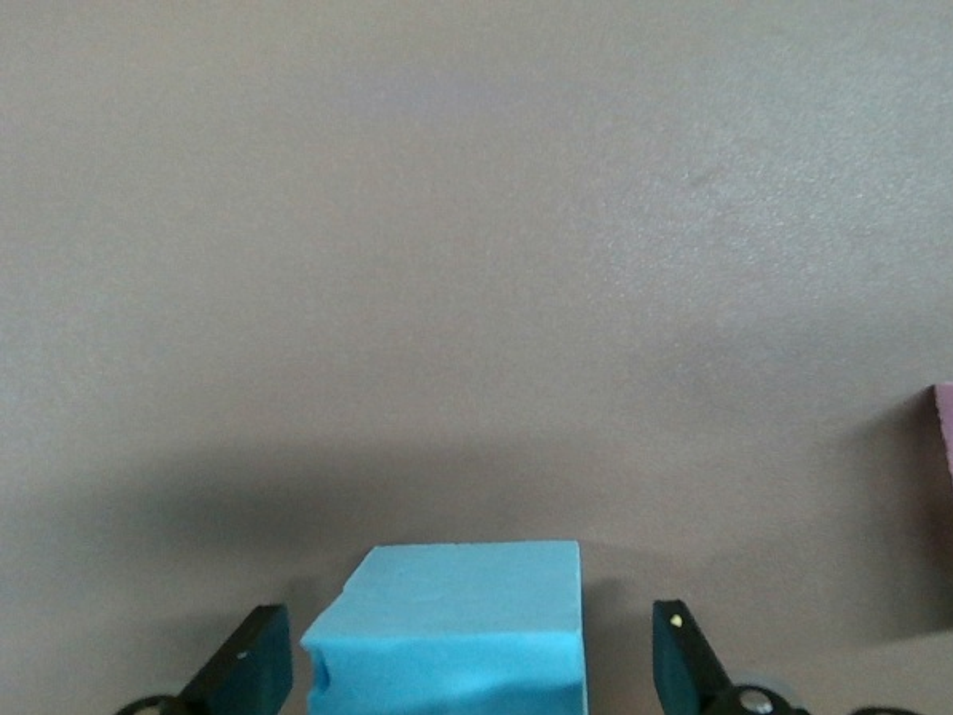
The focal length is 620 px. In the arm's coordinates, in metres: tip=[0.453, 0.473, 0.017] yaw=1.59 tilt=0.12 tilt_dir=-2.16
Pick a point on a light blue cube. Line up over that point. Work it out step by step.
Light blue cube: pixel (449, 653)
Going straight down, the gripper lands at: (474, 610)
Offset right in the picture ≈ 0.001 m
Offset up in the picture ≈ 0.008 m (as if seen from straight overhead; perspective puts the point's pixel below the landing spot)
Picture right, in the arm's axes = (cos(yaw), sin(yaw)) = (cos(1.59), sin(1.59)) = (-0.019, 1.000)
Picture up, in the arm's axes = (-sin(yaw), cos(yaw)) = (-1.000, -0.019)
Move = offset right × picture right + offset up × picture up = 0.001 × (-0.019, 1.000) + 0.008 × (-1.000, -0.019) = (-0.008, 0.001) m
Goal = tip + move = (0.453, 0.473) + (-0.008, 0.001) = (0.445, 0.474) m
Length of the move = √((-0.008)² + 0.001²) = 0.008 m
Lined up before the move (within 0.02 m)? 0.008 < 0.02, so yes
